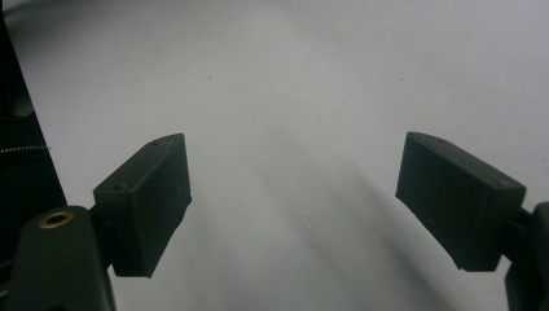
| camera depth of point (x=464, y=253) | 3 inches. |
| foreground pick, point (x=45, y=157) vs point (x=512, y=135) | Point (x=512, y=135). |
| direct distance point (x=45, y=157)–point (x=505, y=132) | 10 inches. |
